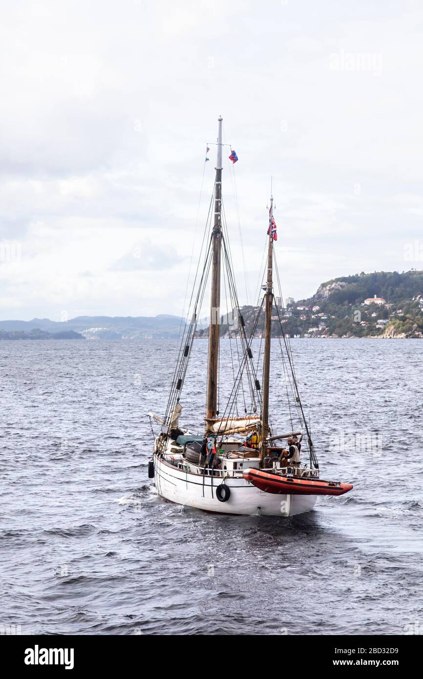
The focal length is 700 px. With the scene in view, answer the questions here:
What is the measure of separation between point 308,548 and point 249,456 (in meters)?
6.42

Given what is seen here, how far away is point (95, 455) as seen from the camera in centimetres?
5119

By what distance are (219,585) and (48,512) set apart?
13.2m

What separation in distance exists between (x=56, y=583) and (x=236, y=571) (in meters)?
6.57

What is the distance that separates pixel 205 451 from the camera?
34031 mm

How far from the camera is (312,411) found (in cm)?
7631

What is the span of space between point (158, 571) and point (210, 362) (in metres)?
14.4

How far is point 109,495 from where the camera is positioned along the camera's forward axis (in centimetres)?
3888

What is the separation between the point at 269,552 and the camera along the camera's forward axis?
28.1 metres

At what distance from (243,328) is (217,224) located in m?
6.52

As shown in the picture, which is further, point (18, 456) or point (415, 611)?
point (18, 456)

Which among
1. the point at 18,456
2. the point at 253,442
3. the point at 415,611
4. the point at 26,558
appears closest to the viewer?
the point at 415,611

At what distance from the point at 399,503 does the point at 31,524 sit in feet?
60.1

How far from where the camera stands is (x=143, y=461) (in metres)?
48.9

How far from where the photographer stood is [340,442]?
55094mm

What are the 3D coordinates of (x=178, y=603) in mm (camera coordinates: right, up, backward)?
(-1104, -8844, -23500)

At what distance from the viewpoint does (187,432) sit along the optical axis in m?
43.0

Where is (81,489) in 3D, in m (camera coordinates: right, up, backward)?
(-7.44, -8.58, -40.09)

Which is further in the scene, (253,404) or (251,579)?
(253,404)

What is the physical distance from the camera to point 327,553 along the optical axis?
28.0 metres

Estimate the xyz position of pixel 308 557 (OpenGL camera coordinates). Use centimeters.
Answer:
(381, -856, -2759)

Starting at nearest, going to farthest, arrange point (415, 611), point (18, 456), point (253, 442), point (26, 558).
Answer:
point (415, 611) < point (26, 558) < point (253, 442) < point (18, 456)

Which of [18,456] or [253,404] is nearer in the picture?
[253,404]
